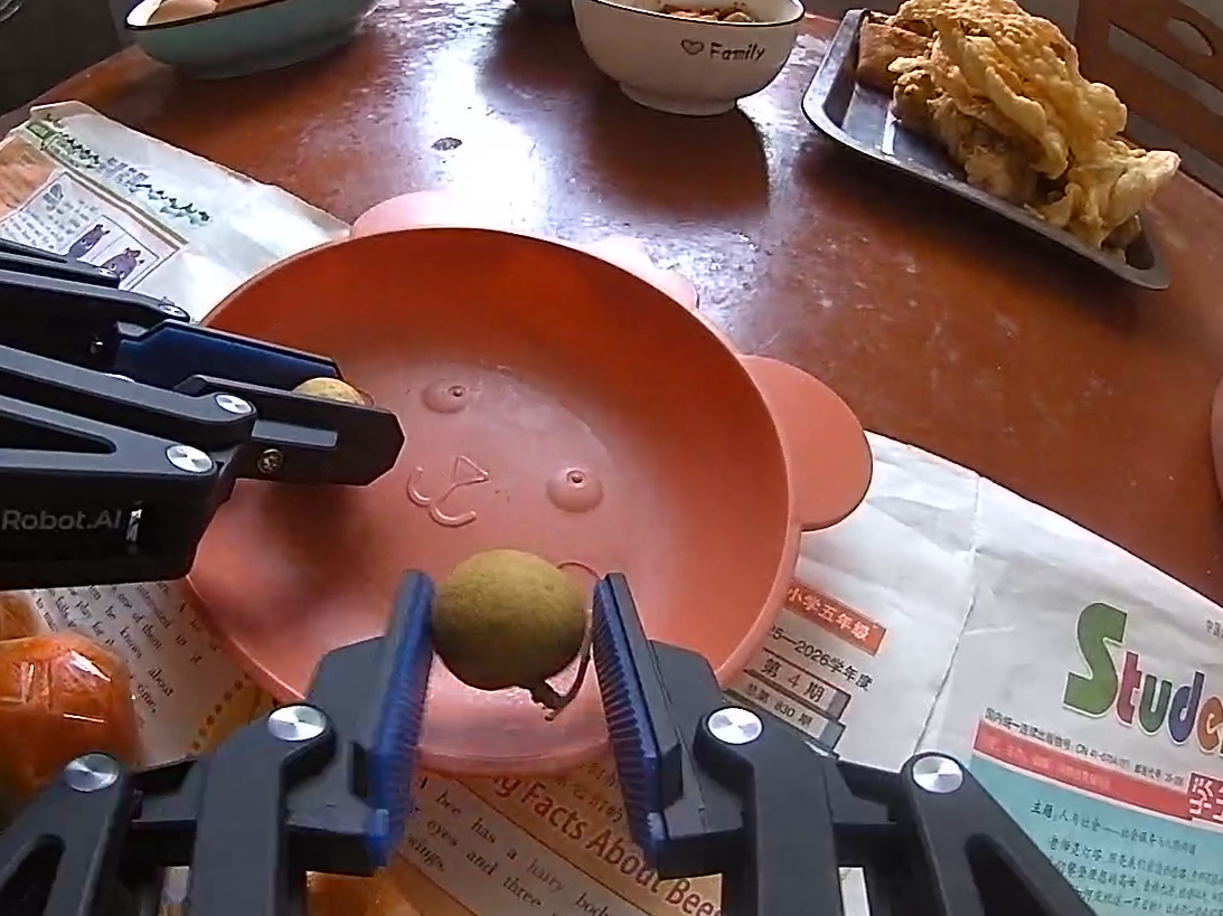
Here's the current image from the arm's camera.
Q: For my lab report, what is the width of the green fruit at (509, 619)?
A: Approximately 2.5 cm.
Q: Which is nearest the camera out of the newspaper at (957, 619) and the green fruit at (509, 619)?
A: The green fruit.
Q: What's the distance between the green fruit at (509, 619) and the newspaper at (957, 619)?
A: Approximately 11.5 cm.
